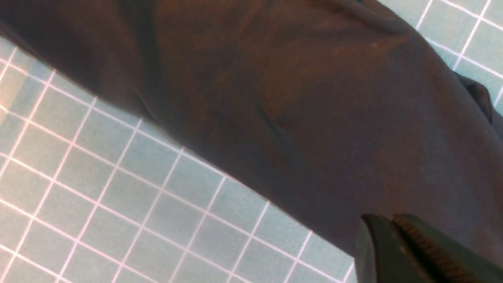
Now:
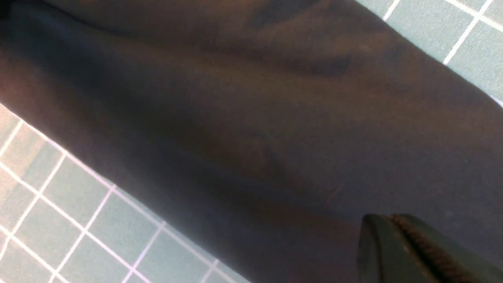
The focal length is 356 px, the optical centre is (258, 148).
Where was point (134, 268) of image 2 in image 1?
[98, 202]
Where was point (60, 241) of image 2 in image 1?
[33, 192]
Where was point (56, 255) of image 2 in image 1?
[32, 204]
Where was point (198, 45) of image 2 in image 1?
[128, 25]
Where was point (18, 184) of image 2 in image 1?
out of view
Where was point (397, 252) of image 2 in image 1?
on the gripper
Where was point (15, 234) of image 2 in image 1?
out of view
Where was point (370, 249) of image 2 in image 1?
on the gripper
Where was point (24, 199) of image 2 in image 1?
out of view
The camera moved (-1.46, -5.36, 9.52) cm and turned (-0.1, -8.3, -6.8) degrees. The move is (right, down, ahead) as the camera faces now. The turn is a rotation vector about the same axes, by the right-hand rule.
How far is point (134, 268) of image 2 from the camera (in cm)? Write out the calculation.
Match in image 1: (98, 202)
Lens distortion: small
Without the rotation = (98, 202) rotated by (0.1, 8.3, 6.8) degrees = (152, 183)
Shift in y = 183 - 268 = -85 px
Pixels from centre = 183 - 148 = 35 px
Depth = (focal length * move down - pixels from centre * move ahead) / shift = (356 * (-5.36) - 35 * 9.52) / (-85) = (-1908.16 - 333.2) / (-85) = -2241.36 / (-85) = 26.4 cm
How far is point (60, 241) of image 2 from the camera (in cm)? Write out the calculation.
Match in image 1: (33, 192)
Lens distortion: small
Without the rotation = (33, 192) rotated by (0.1, 8.3, 6.8) degrees = (96, 166)
Shift in y = 166 - 241 = -75 px
Pixels from centre = 166 - 148 = 18 px
Depth = (focal length * move down - pixels from centre * move ahead) / shift = (356 * (-5.36) - 18 * 9.52) / (-75) = (-1908.16 - 171.36) / (-75) = -2079.52 / (-75) = 27.7 cm
